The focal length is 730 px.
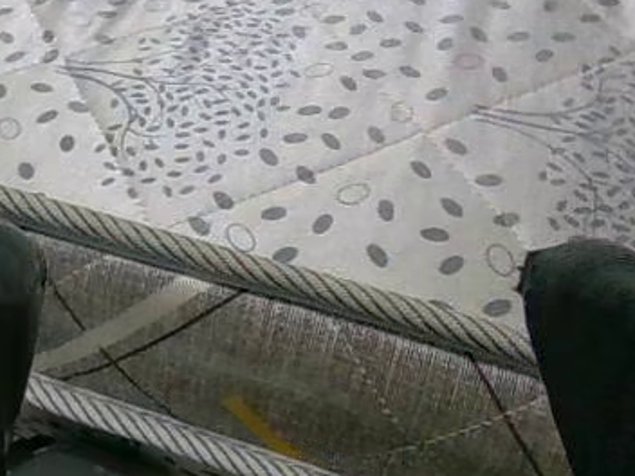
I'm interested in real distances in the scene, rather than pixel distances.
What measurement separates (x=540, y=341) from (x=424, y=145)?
0.164 metres

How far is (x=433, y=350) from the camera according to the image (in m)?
0.218

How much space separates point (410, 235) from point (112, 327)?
101 millimetres

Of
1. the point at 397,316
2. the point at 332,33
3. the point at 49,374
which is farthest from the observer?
the point at 332,33

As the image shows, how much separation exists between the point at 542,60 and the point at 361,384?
14.7 cm

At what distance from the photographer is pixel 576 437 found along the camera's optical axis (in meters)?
0.093

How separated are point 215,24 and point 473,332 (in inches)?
6.38

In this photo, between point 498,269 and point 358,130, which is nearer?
point 498,269

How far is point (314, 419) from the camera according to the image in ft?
0.775

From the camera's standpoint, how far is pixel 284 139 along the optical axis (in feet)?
0.849

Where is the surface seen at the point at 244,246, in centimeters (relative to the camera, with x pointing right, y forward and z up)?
(-2.4, 23.2, -0.3)

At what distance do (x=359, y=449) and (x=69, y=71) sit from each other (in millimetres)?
175

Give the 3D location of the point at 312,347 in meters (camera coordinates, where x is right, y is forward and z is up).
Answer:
(-0.002, 0.224, -0.033)

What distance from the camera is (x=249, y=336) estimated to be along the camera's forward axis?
22.7 cm

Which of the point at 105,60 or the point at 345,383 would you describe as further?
the point at 105,60

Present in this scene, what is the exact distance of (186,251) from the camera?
229mm

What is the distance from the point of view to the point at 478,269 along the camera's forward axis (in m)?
0.232

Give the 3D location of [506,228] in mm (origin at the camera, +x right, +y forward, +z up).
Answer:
(59, 241, 3)

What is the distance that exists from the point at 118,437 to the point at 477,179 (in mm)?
156

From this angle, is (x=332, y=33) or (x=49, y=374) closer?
(x=49, y=374)

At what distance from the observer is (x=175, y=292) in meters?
0.228

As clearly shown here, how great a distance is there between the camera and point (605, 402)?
0.281ft

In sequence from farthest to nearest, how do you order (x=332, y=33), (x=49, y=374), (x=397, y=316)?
(x=332, y=33) > (x=49, y=374) > (x=397, y=316)
